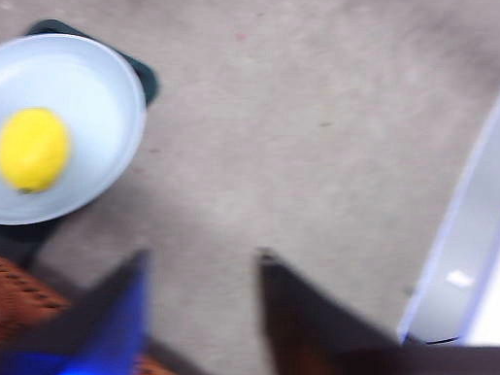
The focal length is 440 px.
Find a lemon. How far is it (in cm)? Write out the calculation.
Position in the image: (32, 144)
Edge pixels: (8, 184), (54, 115)
Size in pixels = √((54 − 8)² + (184 − 115)²) = 83 px
Real size ≈ 7.2 cm
Distance = focal length × real size / size in pixels = 440 × 7.2 / 83 = 38.2 cm
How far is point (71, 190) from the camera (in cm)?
40.5
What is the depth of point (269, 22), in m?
0.478
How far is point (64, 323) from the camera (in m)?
0.077
